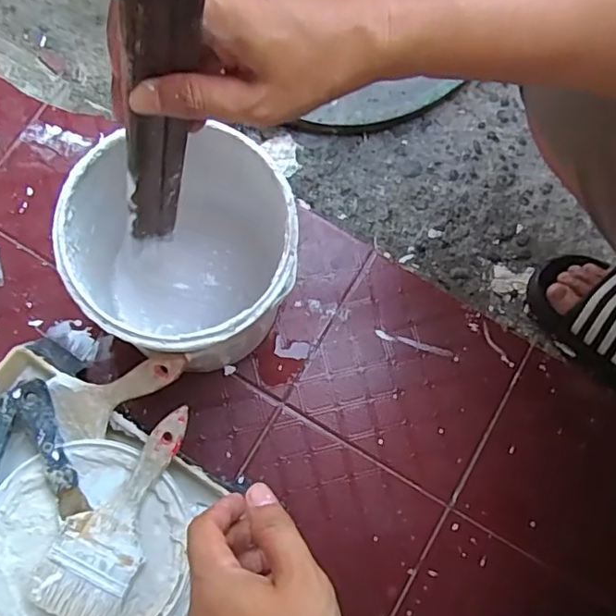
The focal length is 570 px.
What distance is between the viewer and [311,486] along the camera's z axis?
0.58 meters

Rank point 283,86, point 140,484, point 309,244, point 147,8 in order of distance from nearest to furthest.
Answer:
point 147,8
point 283,86
point 140,484
point 309,244

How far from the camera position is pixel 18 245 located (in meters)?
0.62

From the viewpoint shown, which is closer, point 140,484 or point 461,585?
point 140,484

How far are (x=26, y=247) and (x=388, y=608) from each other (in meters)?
0.54

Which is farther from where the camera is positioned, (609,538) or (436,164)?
(436,164)

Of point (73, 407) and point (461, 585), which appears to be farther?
point (461, 585)

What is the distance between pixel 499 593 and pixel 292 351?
0.33m

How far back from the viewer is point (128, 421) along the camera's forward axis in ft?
1.68

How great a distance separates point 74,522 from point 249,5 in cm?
41.1

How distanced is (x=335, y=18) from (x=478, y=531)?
0.51 metres

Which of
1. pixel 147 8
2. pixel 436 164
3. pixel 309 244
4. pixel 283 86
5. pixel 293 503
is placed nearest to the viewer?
pixel 147 8

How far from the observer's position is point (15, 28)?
72.6 cm

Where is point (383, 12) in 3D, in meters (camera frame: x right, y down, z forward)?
(0.038, -0.148, 0.297)

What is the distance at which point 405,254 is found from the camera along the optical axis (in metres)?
0.69

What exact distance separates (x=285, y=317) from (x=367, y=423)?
0.465 feet

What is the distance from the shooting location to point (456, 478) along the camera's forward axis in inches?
23.67

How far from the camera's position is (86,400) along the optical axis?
49.6 cm

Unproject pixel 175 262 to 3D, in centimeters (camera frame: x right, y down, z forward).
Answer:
(-14.1, -4.8, 60.3)

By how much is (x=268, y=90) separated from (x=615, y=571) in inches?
23.47

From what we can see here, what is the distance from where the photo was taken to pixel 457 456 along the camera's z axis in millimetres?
605

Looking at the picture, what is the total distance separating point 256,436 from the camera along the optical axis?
592 millimetres

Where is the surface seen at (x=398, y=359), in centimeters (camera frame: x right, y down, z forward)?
(9.7, 5.6, 62.2)
